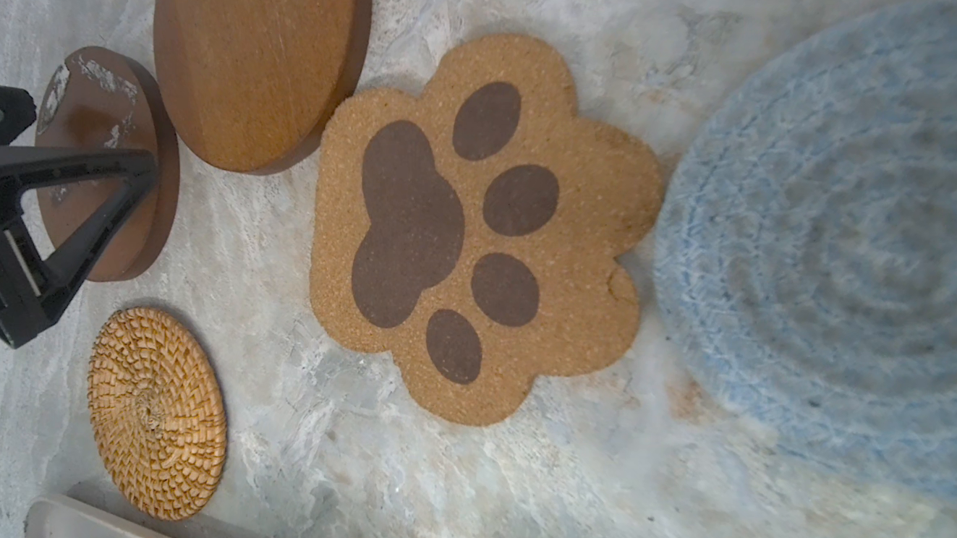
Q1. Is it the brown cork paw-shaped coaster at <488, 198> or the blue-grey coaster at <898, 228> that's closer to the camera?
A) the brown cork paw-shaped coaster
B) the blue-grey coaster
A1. B)

